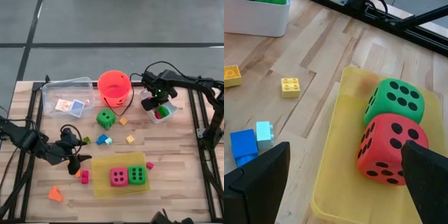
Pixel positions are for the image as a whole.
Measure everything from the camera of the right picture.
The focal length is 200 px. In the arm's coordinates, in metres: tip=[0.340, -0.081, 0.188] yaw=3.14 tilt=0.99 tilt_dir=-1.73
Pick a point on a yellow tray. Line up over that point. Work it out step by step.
Yellow tray: at (333, 168)
Where the gripper would land: (299, 213)
Gap right in the picture ~ 0.049 m
Gap up in the picture ~ 0.067 m
Picture right, in the arm's axes = (cos(yaw), sin(yaw)) = (cos(3.14), sin(3.14)) = (-1.000, 0.002)
Picture up, in the arm's axes = (-sin(yaw), cos(yaw)) = (-0.002, -1.000)
Move = gap right * picture right + gap up * picture up = 0.049 * (-1.000, 0.002) + 0.067 * (-0.002, -1.000) = (-0.049, -0.067) m
New position = tip + move = (0.340, -0.081) + (-0.049, -0.067) = (0.291, -0.148) m
Distance to move = sqrt((-0.049)**2 + (-0.067)**2) = 0.083 m
Lined up already (within 0.02 m)? 0.083 >= 0.02, so no
